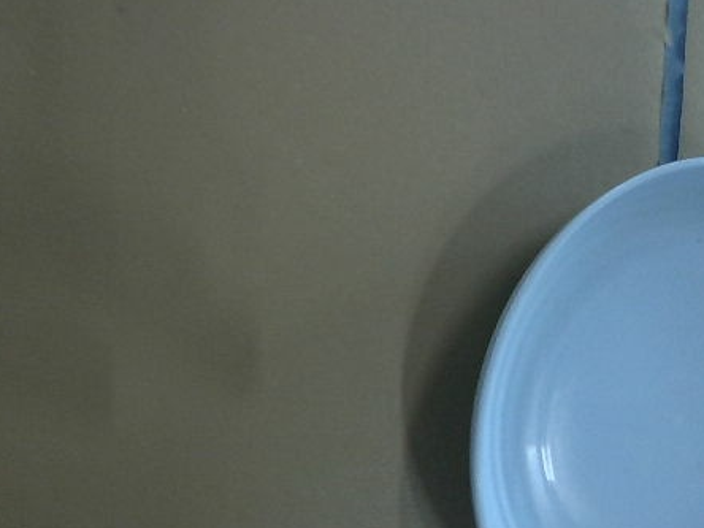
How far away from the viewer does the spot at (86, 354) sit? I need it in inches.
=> approximately 8.7 in
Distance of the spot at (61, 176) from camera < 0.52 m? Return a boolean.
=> true
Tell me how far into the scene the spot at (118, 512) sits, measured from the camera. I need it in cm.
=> approximately 22.5 cm
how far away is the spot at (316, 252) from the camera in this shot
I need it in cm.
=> approximately 23.9 cm
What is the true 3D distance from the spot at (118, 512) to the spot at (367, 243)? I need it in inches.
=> approximately 4.4 in
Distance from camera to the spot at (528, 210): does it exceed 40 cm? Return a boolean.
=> false
